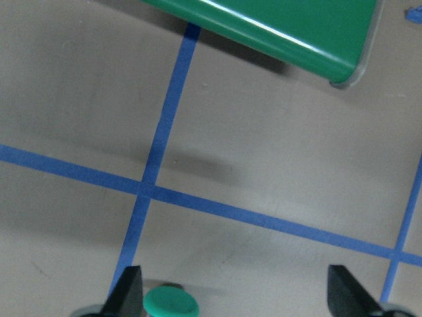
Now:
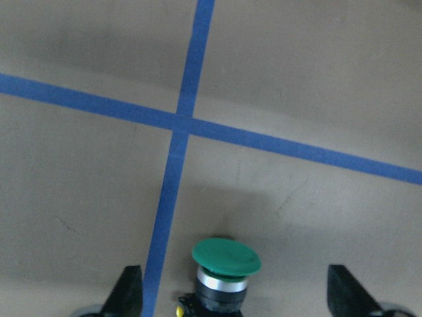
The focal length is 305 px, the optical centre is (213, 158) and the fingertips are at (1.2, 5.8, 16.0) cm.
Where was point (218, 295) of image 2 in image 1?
out of view
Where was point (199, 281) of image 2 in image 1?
out of view
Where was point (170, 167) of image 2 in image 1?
[132, 225]
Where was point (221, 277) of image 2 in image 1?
out of view
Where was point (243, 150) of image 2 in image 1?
[196, 213]
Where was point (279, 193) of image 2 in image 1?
[223, 250]
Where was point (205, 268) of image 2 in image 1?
[151, 315]
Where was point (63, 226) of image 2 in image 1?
[37, 270]
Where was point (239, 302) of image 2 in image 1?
out of view
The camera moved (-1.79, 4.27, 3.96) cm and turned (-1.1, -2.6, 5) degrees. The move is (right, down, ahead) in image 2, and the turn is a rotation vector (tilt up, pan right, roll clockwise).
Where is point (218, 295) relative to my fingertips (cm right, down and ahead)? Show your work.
Same point in image 1: out of view, so can't triangulate
Depth by eye ≈ 15.9 cm
Right of the camera = (x − centre x) × depth / focal length = (218 − 213) × 15.9 / 305 = 0.3 cm
Down from the camera = (y − centre y) × depth / focal length = (295 − 158) × 15.9 / 305 = 7.1 cm
From the fingertips = (right, down, depth) − fingertips = (0.3, 7.1, 15.9) − (1.2, 5.8, 16.0) = (-0.9, 1.3, -0.1) cm
Would closing now pinch that exact spot? maybe
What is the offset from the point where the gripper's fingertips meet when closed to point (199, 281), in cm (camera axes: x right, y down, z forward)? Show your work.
Same point in image 1: out of view, so can't triangulate
Depth by eye ≈ 16.4 cm
Right of the camera = (x − centre x) × depth / focal length = (199 − 213) × 16.4 / 305 = -0.8 cm
Down from the camera = (y − centre y) × depth / focal length = (281 − 158) × 16.4 / 305 = 6.6 cm
From the fingertips = (right, down, depth) − fingertips = (-0.8, 6.6, 16.4) − (1.2, 5.8, 16.0) = (-2.0, 0.8, 0.4) cm
Would closing now pinch that exact spot? yes
